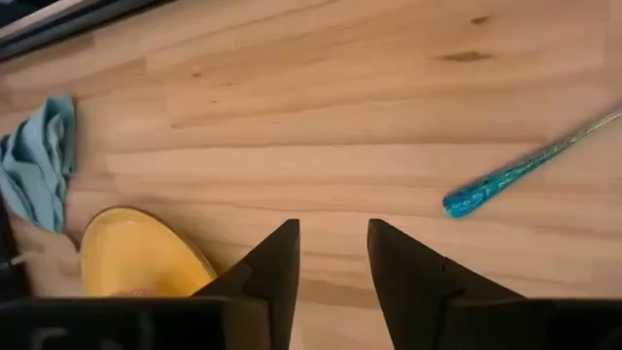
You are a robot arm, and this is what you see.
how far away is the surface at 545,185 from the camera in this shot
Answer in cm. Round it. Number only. 18
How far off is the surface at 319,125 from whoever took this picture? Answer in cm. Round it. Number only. 24
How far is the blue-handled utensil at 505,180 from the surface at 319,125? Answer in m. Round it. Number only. 0.13
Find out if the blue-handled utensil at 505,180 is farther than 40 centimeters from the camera No.
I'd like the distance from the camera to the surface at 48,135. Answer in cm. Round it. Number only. 40
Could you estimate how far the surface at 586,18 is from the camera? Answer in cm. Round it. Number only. 16
